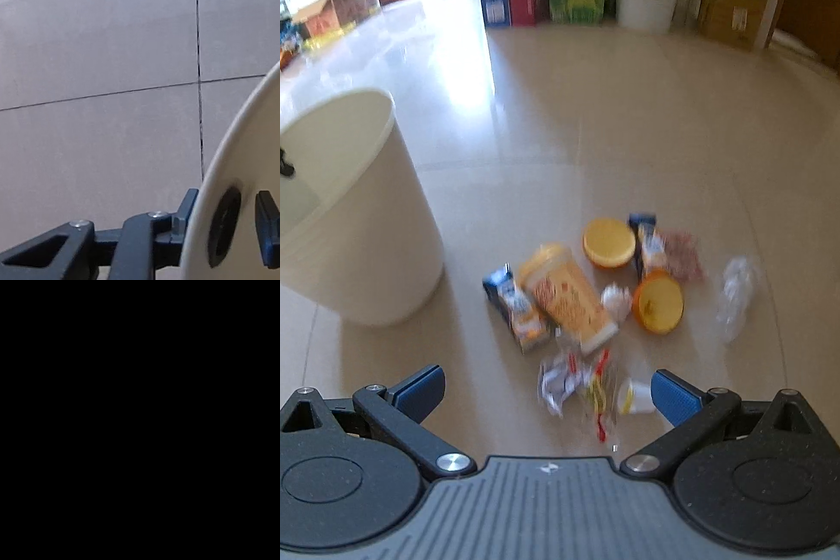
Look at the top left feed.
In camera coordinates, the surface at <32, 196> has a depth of 0.49 m.
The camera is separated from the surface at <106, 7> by 0.56 m.
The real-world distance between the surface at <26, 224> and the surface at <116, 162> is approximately 0.16 m.
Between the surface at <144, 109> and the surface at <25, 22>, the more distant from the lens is the surface at <25, 22>.
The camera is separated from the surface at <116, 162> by 0.46 m.
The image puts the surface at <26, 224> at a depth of 0.48 m.
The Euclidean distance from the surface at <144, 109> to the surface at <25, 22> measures 0.32 m.
